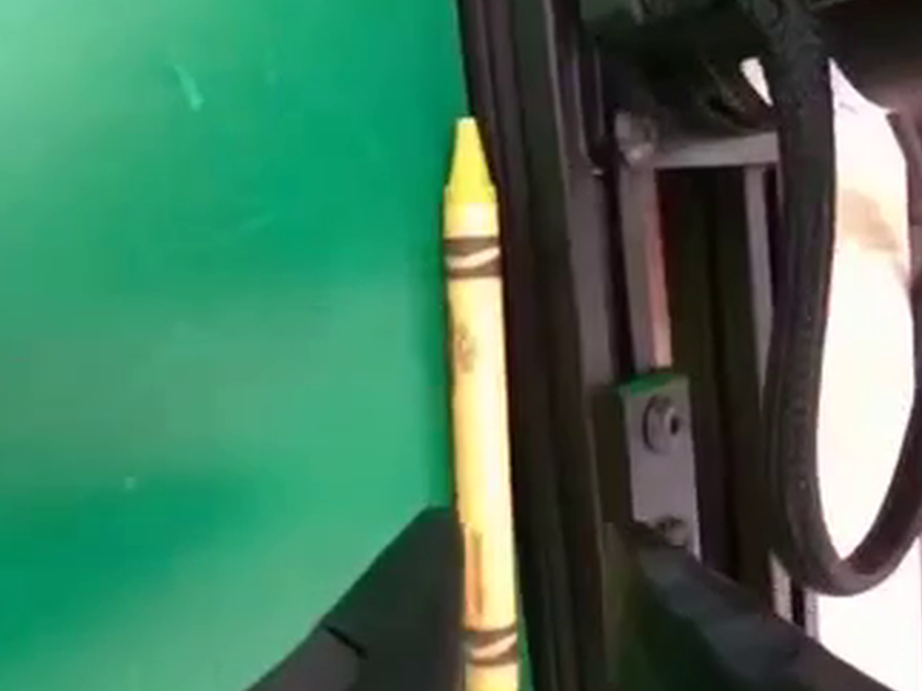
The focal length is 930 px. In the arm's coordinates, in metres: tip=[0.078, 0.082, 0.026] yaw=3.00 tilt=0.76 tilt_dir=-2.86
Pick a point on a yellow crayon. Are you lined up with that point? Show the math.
Yellow crayon: at (478, 426)
Spot straight below the gripper: (337, 507)
Error right in the picture ≈ 0.025 m
Error up in the picture ≈ 0.012 m
Picture right, in the arm's axes = (cos(yaw), sin(yaw)) = (cos(3.00), sin(3.00)) = (-0.990, 0.141)
Picture up, in the arm's axes = (-sin(yaw), cos(yaw)) = (-0.141, -0.990)
Move = error right × picture right + error up × picture up = 0.025 × (-0.990, 0.141) + 0.012 × (-0.141, -0.990) = (-0.026, -0.008) m
Target = tip + move = (0.078, 0.082) + (-0.026, -0.008) = (0.052, 0.074) m
Length of the move = √((-0.026)² + (-0.008)²) = 0.027 m
Lined up (within 0.02 m)? 0.027 ≥ 0.02, so no
